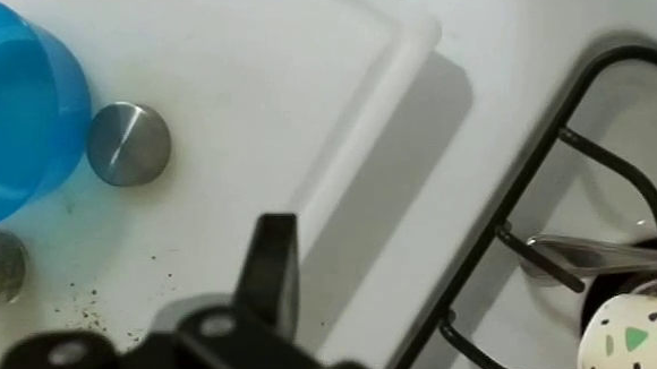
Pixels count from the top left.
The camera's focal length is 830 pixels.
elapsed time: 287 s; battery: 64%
distance from camera to pixel (x=387, y=169)? No need to be exact.
45 cm

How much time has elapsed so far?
So far, 287 seconds have elapsed.

depth of the metal lid at (x=129, y=144)
No need to be exact.
44 cm

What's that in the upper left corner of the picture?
It's a translucent blue plastic container, like a cup or bowl, partly cut off by the edge.

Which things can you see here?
I can see a blue plastic container, two round metal-topped items, a white board, a stove grate, a metal utensil, part of a patterned cream item and a black gripper.

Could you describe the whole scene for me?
This is a close view of a white board beside a stove with dark metal grates. A blue container and round metal-topped items are on the left, with dark crumbs scattered below them, and a black gripper reaches in from the bottom. At the lower right, a metal utensil and part of a cream item with green shapes are by the grate.

